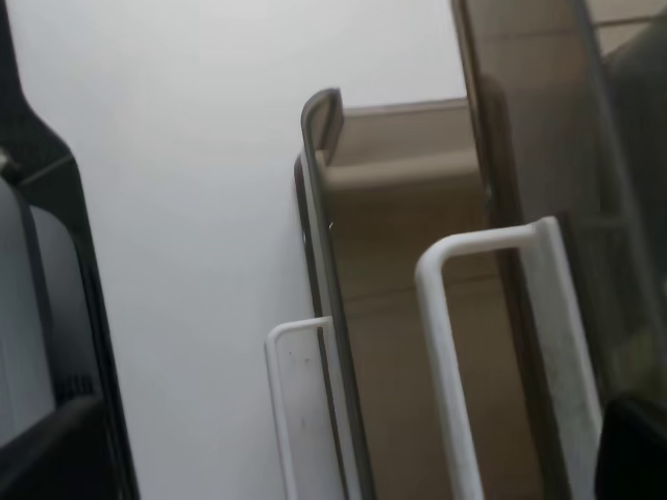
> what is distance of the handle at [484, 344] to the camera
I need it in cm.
39cm
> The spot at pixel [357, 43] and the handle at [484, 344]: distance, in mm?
210mm
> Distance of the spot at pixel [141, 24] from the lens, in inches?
16in
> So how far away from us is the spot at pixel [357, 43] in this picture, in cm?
42cm
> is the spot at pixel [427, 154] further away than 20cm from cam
Yes
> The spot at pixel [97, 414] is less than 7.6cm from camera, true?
No
